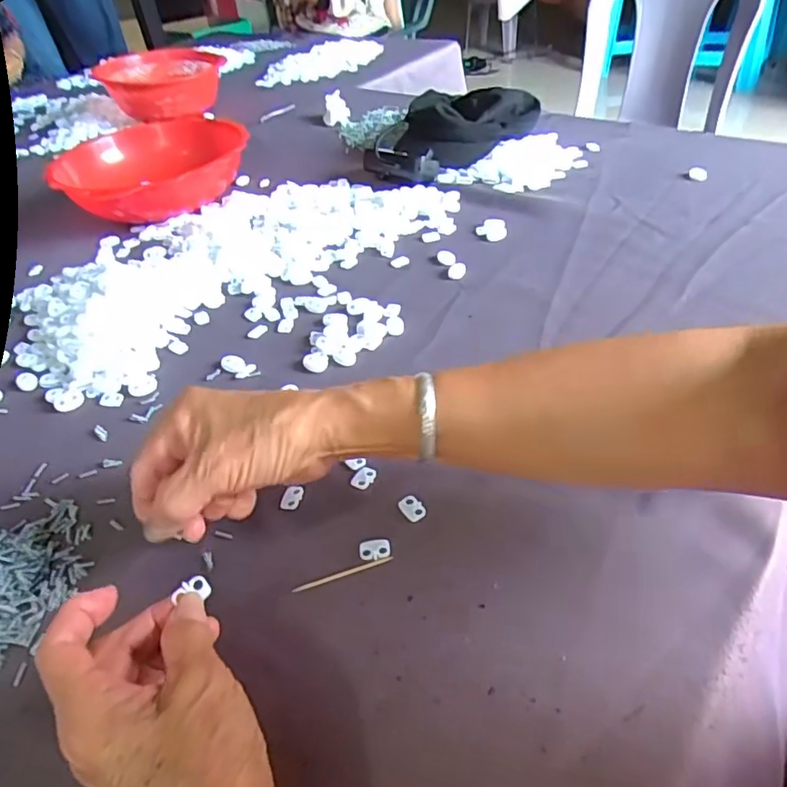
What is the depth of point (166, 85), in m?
1.093
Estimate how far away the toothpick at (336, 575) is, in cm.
34.4
